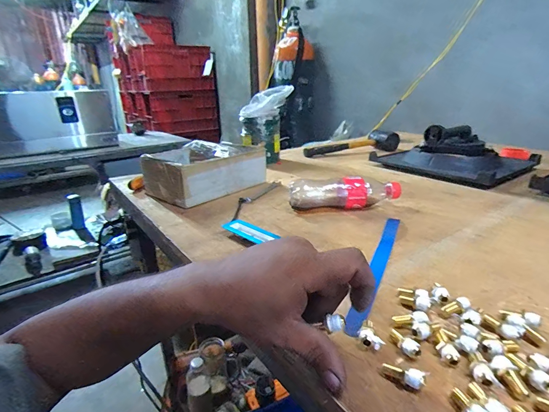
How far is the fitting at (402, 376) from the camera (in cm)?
22.8
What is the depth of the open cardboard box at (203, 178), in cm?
67.8
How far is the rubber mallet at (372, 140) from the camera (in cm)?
100.4
